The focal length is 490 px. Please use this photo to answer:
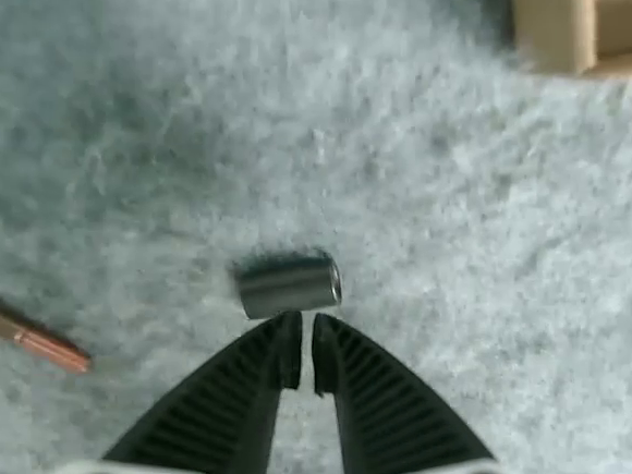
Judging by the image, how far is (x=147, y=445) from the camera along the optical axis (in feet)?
0.265

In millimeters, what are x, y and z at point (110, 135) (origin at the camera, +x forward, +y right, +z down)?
(177, -72, -36)

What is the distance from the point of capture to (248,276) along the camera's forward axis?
185 millimetres

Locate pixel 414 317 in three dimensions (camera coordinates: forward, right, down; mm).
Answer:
(182, 37, 30)

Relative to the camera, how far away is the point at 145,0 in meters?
0.162

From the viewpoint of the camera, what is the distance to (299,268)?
0.179m

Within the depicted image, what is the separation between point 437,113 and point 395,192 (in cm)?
3.0

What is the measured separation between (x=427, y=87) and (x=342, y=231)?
57mm

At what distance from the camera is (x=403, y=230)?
17.3cm

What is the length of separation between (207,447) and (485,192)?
0.122 m

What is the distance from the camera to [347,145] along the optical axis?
6.57 inches

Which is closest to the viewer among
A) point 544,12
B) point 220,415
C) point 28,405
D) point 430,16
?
point 220,415

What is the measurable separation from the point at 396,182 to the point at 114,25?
10.7 centimetres

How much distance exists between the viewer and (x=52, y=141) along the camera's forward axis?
181 mm

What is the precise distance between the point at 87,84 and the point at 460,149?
0.129 metres

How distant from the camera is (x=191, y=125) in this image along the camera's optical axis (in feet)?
0.566

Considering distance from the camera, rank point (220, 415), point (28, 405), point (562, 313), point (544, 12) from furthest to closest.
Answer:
1. point (28, 405)
2. point (562, 313)
3. point (544, 12)
4. point (220, 415)

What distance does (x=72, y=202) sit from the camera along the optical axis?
18.7cm

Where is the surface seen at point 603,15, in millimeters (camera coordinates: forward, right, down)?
(145, 87, -67)

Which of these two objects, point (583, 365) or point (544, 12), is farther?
point (583, 365)

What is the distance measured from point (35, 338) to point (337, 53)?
0.160 metres

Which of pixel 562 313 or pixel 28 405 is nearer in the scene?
pixel 562 313

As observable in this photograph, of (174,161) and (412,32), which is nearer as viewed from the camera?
(412,32)
